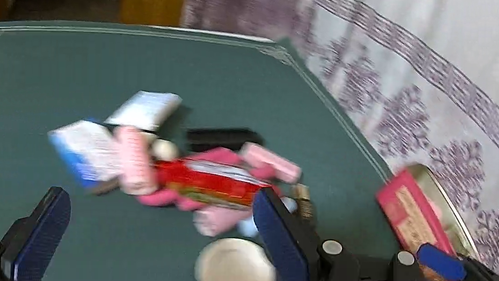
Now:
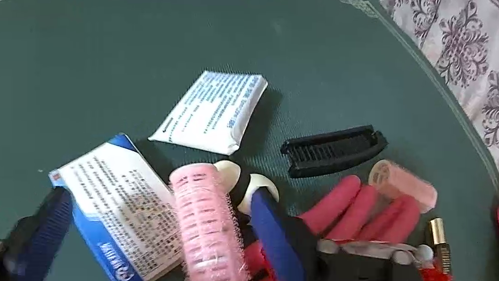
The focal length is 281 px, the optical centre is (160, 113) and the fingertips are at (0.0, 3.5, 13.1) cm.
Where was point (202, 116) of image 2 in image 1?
[136, 111]
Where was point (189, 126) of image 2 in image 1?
[127, 115]
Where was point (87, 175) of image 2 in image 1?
[70, 132]
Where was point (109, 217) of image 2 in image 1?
[82, 152]
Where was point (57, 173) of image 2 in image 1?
[54, 131]
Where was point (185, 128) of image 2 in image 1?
[125, 116]
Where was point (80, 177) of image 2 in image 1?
[67, 133]
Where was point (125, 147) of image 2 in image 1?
[92, 122]
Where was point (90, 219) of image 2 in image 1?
[71, 152]
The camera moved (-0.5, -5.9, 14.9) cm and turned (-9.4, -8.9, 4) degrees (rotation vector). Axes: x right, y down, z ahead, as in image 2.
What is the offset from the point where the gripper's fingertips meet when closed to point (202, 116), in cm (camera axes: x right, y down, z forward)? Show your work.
In image 1: (136, 111)
Lens distortion: small
Without the rotation = (136, 111) rotated by (9.4, 8.9, -4) degrees = (178, 65)
Shift in y = 65 - 116 = -51 px
Pixels from centre = 65 - 113 = -48 px
Depth = (focal length * move down - pixels from centre * move ahead) / shift = (281 * (-5.9) - (-48) * 14.9) / (-51) = (-1657.9 - (-715.2)) / (-51) = -942.7 / (-51) = 18.5 cm
Right of the camera = (x - centre x) * depth / focal length = (202 - 160) * 18.5 / 281 = 2.8 cm
Down from the camera = (y - centre y) * depth / focal length = (116 - 113) * 18.5 / 281 = 0.2 cm
From the fingertips = (right, down, depth) - fingertips = (2.8, 0.2, 18.5) - (0.0, 3.5, 13.1) = (2.8, -3.3, 5.4) cm
Is that point where the fingertips would close? no
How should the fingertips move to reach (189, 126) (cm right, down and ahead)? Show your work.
In image 1: (127, 115)
Lens distortion: small
Without the rotation = (127, 115) rotated by (9.4, 8.9, -4) degrees = (169, 69)
Shift in y = 69 - 126 = -57 px
Pixels from centre = 69 - 113 = -44 px
Depth = (focal length * move down - pixels from centre * move ahead) / shift = (281 * (-5.9) - (-44) * 14.9) / (-57) = (-1657.9 - (-655.6)) / (-57) = -1002.3 / (-57) = 17.6 cm
Right of the camera = (x - centre x) * depth / focal length = (189 - 160) * 17.6 / 281 = 1.8 cm
Down from the camera = (y - centre y) * depth / focal length = (126 - 113) * 17.6 / 281 = 0.8 cm
From the fingertips = (right, down, depth) - fingertips = (1.8, 0.8, 17.6) - (0.0, 3.5, 13.1) = (1.8, -2.7, 4.5) cm
Is that point where the fingertips would close? no
